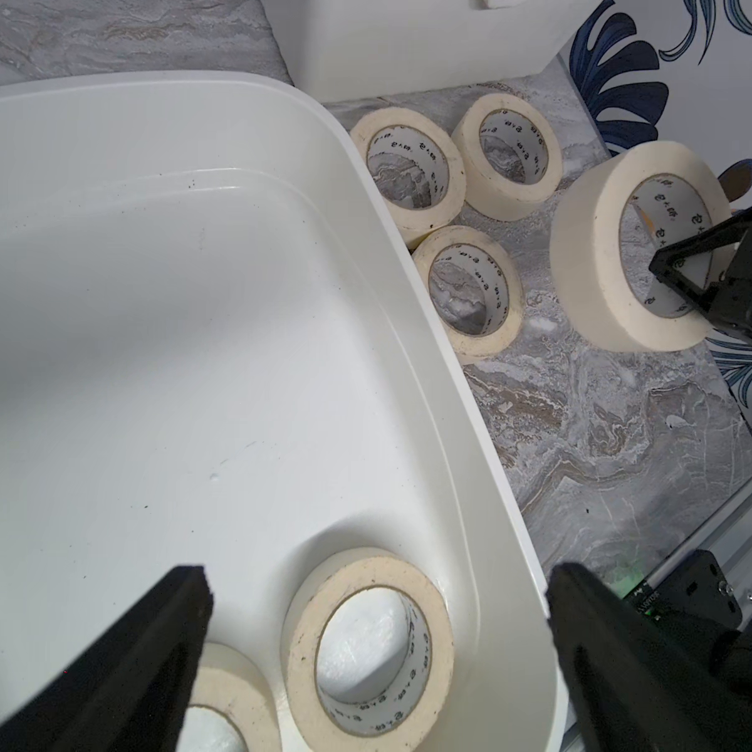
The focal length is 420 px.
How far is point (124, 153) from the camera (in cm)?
29.1
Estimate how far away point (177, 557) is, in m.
0.281
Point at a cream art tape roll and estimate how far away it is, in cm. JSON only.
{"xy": [390, 722], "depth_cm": 27.0}
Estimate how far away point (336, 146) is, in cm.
29.7
